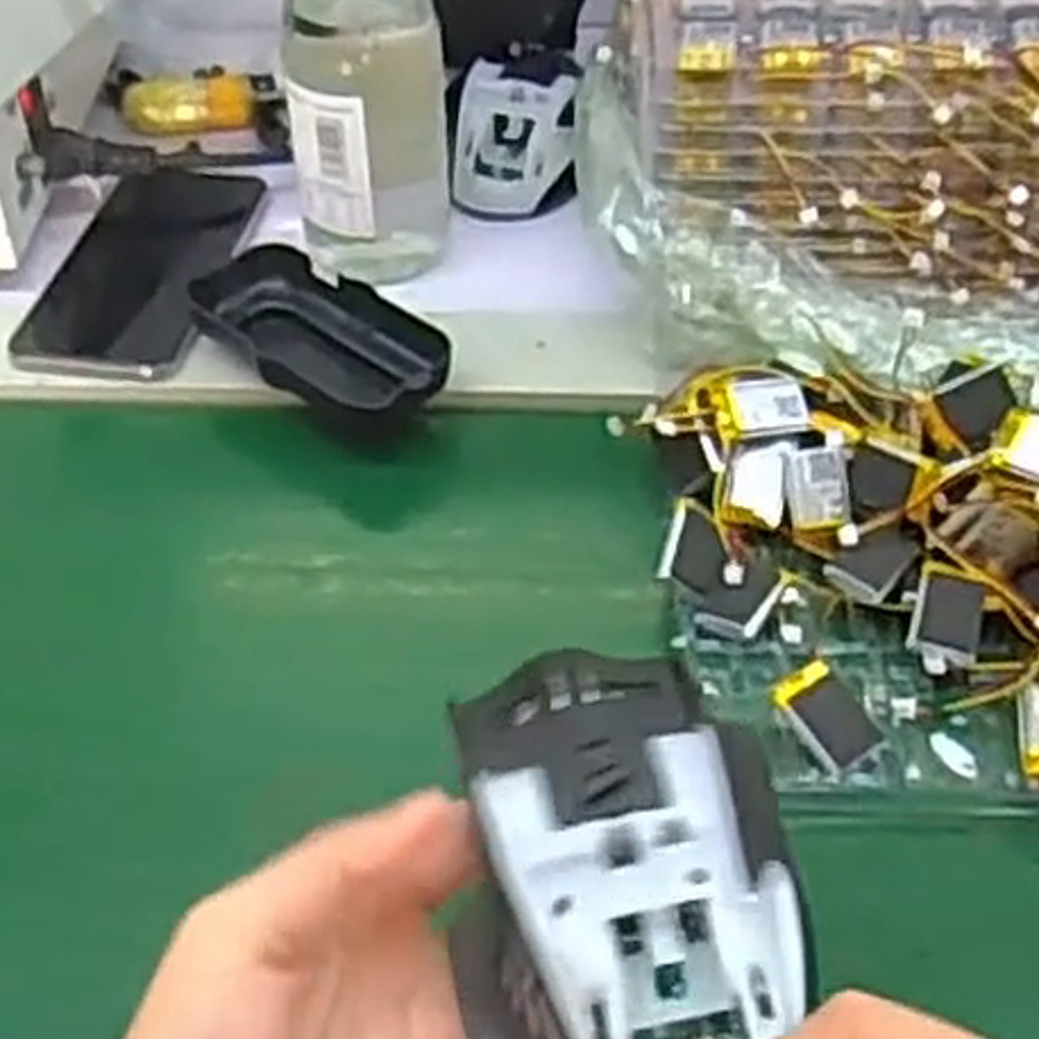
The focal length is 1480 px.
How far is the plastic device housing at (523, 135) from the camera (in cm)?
66.2
